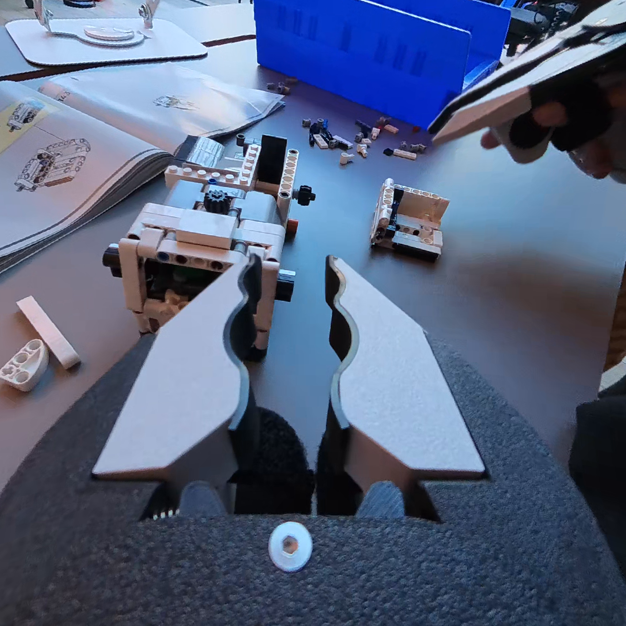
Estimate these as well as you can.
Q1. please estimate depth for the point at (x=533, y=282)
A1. Around 285 mm

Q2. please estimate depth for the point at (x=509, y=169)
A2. Around 402 mm

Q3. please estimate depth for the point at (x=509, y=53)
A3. Around 2880 mm

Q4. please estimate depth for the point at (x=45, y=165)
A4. Around 255 mm

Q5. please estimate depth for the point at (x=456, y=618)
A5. Around 46 mm

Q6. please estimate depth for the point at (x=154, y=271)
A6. Around 175 mm

